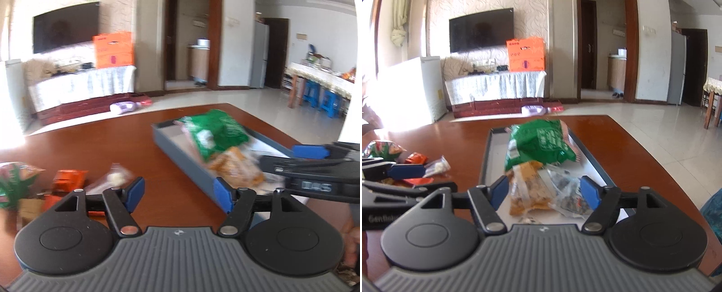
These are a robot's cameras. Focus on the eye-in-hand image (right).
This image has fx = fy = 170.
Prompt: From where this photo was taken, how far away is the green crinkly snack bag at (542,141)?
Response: Measured from the camera, the green crinkly snack bag at (542,141) is 0.27 m away.

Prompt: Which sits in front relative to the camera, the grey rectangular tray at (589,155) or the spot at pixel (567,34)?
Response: Between the spot at pixel (567,34) and the grey rectangular tray at (589,155), the nearer to the camera turns out to be the grey rectangular tray at (589,155).

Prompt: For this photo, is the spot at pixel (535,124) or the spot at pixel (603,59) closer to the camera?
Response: Between the spot at pixel (535,124) and the spot at pixel (603,59), the one closer to the camera is the spot at pixel (535,124).

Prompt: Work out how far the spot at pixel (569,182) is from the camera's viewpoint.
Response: The z-distance from the camera to the spot at pixel (569,182) is 0.21 m.

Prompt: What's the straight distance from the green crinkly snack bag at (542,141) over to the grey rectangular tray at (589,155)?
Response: Going straight from the green crinkly snack bag at (542,141) to the grey rectangular tray at (589,155) covers 0.08 m.

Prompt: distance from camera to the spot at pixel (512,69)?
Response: The spot at pixel (512,69) lies at roughly 1.75 m from the camera.

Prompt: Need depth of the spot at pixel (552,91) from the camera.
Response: The spot at pixel (552,91) sits 2.26 m from the camera.

